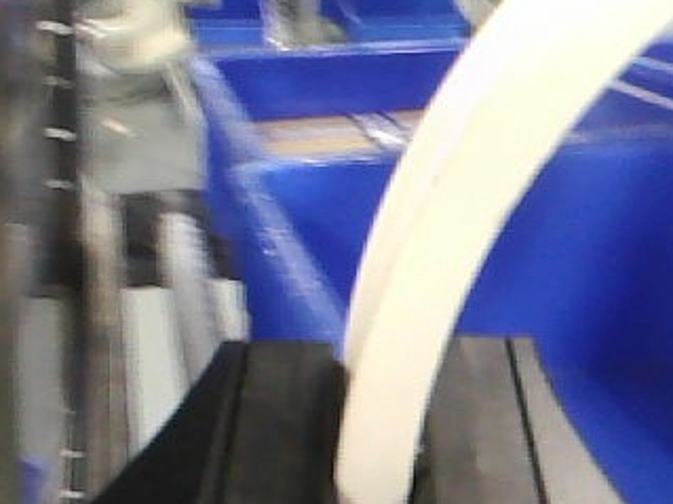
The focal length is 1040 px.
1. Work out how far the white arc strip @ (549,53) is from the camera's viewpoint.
About 0.086 meters from the camera.
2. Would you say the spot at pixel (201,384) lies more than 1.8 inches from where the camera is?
yes
